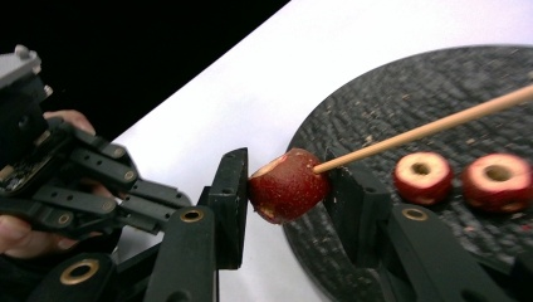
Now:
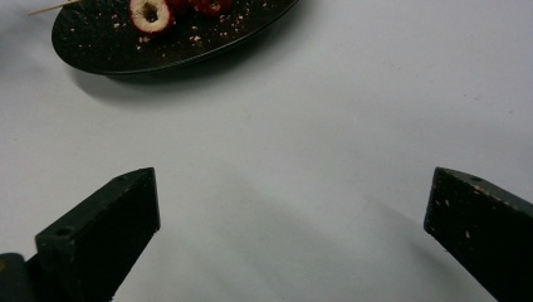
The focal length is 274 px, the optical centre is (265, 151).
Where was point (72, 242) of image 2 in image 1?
on the gripper
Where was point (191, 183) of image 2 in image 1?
out of view
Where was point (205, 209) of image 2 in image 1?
out of view
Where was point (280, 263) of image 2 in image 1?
out of view
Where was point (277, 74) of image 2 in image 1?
out of view
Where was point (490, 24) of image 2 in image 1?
out of view
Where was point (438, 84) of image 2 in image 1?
out of view
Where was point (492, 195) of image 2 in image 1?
on the gripper
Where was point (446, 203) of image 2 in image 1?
on the gripper
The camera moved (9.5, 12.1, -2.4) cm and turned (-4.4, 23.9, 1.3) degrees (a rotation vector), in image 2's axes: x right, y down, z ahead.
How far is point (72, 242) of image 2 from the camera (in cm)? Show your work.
Match in image 1: it moves with the camera, so can't triangulate
Depth ≈ 5.4 cm
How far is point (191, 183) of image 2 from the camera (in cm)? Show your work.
Match in image 1: out of view, so can't triangulate
Depth ≈ 13.7 cm
